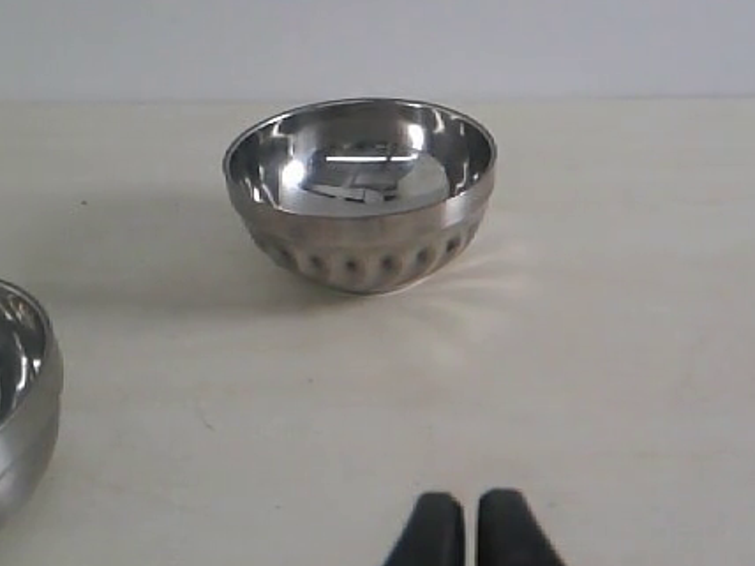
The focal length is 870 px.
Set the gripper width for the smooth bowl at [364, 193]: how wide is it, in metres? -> ~0.124 metres
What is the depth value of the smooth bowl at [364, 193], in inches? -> ~18.3 inches
